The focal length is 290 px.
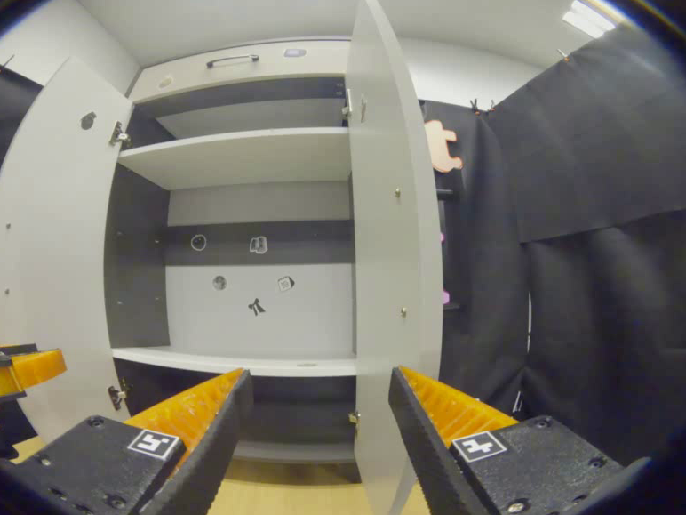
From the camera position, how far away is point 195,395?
0.344 feet

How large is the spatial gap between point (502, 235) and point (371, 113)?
992 mm

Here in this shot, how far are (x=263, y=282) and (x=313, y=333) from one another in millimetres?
208

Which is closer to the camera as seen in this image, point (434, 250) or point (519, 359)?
point (434, 250)

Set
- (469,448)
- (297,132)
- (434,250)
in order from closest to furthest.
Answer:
(469,448), (434,250), (297,132)

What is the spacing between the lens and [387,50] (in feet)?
0.644

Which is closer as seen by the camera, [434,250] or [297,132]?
[434,250]

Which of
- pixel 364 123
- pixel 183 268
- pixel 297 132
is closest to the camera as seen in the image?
pixel 364 123

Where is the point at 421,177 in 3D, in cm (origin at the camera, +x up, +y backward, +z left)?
(6.2, -18.3, -5.4)

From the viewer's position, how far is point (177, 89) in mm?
433

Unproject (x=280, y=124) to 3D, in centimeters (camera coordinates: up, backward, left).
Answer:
(40.3, -67.2, 16.0)

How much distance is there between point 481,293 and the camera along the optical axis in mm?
1017

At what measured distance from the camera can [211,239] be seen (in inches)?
28.21

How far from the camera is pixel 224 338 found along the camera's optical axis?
719mm

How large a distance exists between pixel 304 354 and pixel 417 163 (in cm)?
65.3

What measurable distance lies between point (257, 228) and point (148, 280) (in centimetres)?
34.1

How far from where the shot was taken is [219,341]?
0.716 metres

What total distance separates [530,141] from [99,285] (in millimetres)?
1504

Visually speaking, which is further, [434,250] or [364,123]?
[364,123]

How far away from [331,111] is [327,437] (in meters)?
1.005

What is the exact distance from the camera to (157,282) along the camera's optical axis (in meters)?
0.665

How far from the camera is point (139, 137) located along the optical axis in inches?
19.56

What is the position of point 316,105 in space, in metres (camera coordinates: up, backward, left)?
(0.410, -0.586, 0.054)
